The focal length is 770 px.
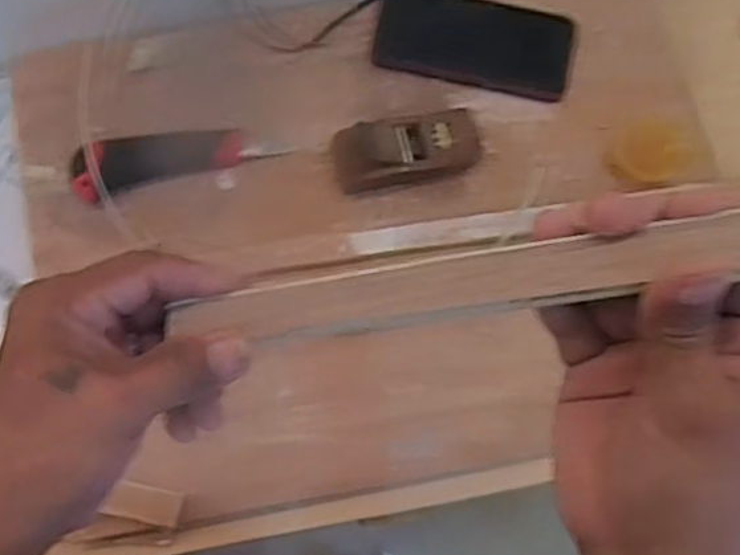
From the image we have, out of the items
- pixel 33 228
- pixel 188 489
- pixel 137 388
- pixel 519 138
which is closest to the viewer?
pixel 137 388

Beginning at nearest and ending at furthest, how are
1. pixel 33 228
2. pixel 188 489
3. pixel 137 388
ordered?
1. pixel 137 388
2. pixel 188 489
3. pixel 33 228

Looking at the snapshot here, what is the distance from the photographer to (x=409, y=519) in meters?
1.292

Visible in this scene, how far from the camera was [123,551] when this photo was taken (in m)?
0.511

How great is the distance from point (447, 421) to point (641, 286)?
0.957 feet

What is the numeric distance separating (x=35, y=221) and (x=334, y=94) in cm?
25.6

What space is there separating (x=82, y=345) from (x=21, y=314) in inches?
1.03

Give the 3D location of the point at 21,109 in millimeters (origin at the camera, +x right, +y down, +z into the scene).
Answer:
(-274, -133, 597)

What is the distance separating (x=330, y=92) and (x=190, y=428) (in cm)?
38.8

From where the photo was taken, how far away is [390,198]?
62.8cm

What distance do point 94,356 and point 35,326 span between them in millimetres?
25

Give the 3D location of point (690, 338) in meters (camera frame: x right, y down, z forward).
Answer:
(0.109, 0.023, 0.286)

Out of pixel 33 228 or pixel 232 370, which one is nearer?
pixel 232 370

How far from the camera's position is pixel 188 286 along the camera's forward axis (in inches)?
12.12

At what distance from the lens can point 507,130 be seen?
0.649 metres

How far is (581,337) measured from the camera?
0.329m

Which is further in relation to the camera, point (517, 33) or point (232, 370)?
point (517, 33)

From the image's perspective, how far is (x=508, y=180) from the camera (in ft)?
2.082

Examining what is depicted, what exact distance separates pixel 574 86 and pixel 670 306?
0.417 meters

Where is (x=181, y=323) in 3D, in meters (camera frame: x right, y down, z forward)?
(-0.077, 0.019, 0.310)

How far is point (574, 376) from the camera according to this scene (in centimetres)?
33.5

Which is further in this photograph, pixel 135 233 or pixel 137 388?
pixel 135 233

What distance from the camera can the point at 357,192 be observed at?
2.011 feet
